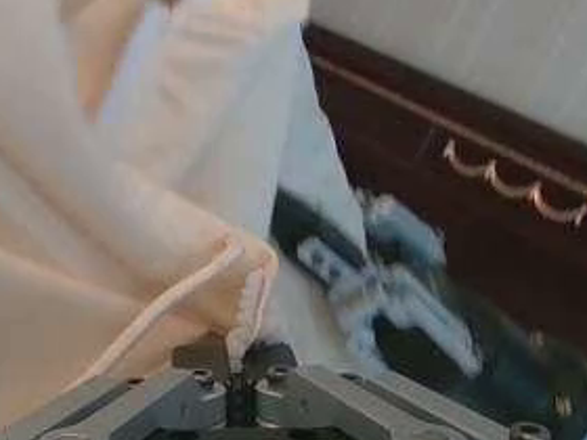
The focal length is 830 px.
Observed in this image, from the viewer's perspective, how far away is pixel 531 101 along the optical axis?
1.807 metres

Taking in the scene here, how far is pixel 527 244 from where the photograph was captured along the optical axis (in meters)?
1.752

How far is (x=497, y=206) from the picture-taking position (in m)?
1.783

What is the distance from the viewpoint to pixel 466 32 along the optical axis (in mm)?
1897
